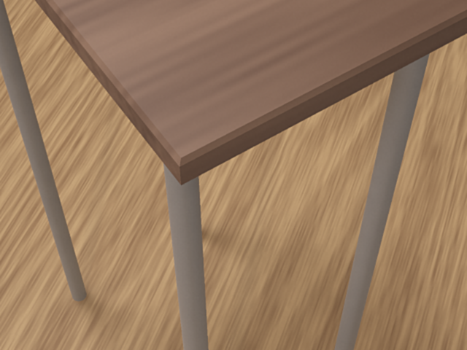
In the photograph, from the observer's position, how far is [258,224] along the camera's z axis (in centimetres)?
47.9

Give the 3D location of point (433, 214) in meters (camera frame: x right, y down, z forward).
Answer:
(0.113, 0.022, 0.483)

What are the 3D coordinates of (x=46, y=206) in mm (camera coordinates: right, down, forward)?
(-84, 14, 380)

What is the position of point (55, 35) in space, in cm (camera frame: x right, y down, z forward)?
(-11.9, -9.3, 57.0)

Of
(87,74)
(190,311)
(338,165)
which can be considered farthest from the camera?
(87,74)

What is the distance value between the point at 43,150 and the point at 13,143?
0.172 m

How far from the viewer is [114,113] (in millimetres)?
528

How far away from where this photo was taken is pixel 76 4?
0.616 feet

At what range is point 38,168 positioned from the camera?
1.171 ft

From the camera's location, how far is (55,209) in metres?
0.382

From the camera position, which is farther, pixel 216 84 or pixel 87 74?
pixel 87 74

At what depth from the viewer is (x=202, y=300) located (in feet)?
0.776

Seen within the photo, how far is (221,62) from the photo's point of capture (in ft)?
0.581

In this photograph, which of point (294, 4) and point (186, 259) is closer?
point (294, 4)

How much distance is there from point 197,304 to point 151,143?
7.8cm

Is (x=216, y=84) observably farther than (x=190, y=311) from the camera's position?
No

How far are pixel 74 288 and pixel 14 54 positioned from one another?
6.57 inches

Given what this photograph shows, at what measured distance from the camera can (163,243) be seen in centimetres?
47.1

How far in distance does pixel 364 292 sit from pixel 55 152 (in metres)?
0.259

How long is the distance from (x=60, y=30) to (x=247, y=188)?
309 mm

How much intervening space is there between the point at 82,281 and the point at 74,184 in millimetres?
76

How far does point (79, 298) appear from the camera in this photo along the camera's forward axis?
0.447m

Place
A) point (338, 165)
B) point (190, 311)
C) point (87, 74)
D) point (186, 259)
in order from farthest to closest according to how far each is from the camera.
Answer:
point (87, 74) → point (338, 165) → point (190, 311) → point (186, 259)
